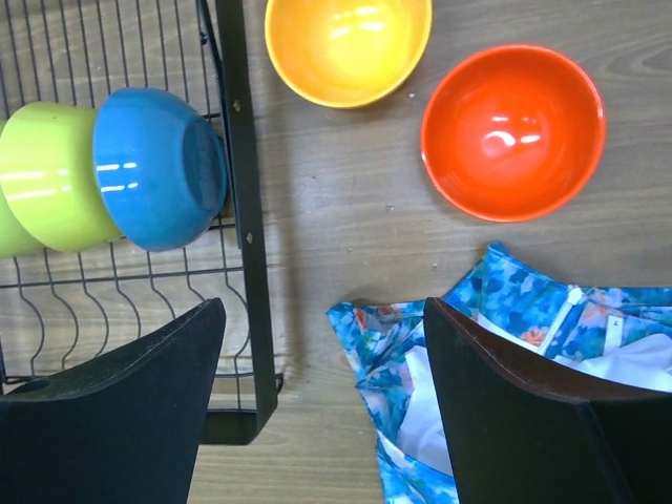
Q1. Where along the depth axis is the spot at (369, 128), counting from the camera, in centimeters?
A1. 33.2

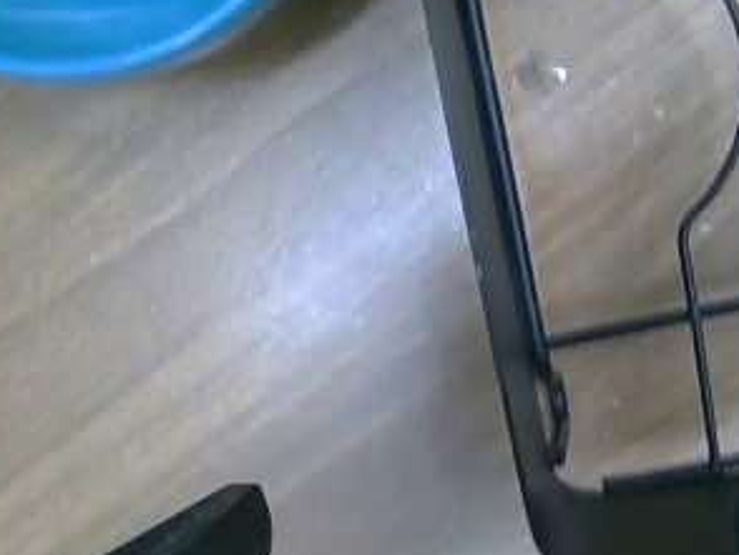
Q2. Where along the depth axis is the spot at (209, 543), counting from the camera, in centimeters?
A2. 12.8

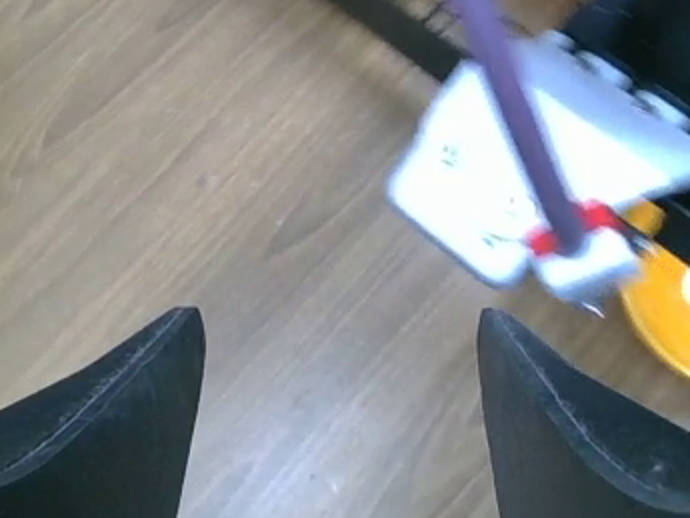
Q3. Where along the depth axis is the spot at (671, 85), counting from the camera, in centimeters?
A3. 21.3

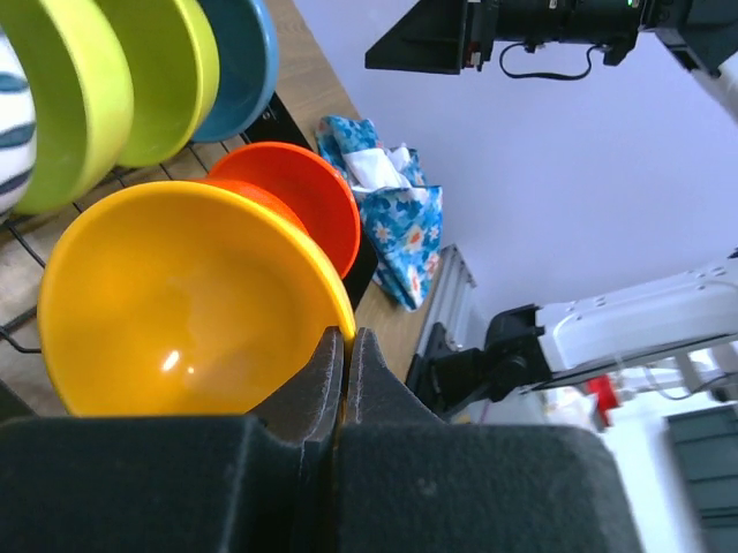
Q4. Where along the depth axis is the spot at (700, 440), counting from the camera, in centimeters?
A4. 206.1

